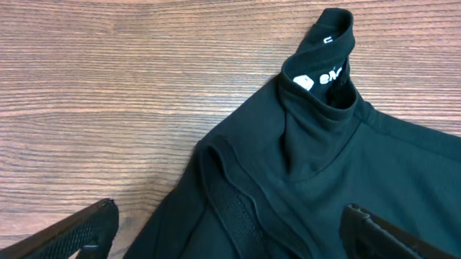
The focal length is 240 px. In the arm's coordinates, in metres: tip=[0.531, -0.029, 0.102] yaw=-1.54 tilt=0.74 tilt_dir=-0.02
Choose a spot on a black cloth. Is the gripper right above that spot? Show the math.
Black cloth: pixel (306, 154)
Where the gripper would land: (224, 205)
Offset right in the image ≈ 0.069 m
Offset up in the image ≈ 0.043 m
Image right, in the arm's axes = (cos(yaw), sin(yaw)) = (cos(-1.54), sin(-1.54)) = (0.031, -1.000)
Image up, in the arm's axes = (-sin(yaw), cos(yaw)) = (1.000, 0.031)
Move = offset right * image right + offset up * image up = 0.069 * (0.031, -1.000) + 0.043 * (1.000, 0.031) = (0.045, -0.068) m
Target = tip + move = (0.531, -0.029) + (0.045, -0.068) = (0.576, -0.097) m
Length of the move = sqrt(0.045^2 + (-0.068)^2) = 0.082 m
Lined up (within 0.02 m)? 0.082 >= 0.02, so no
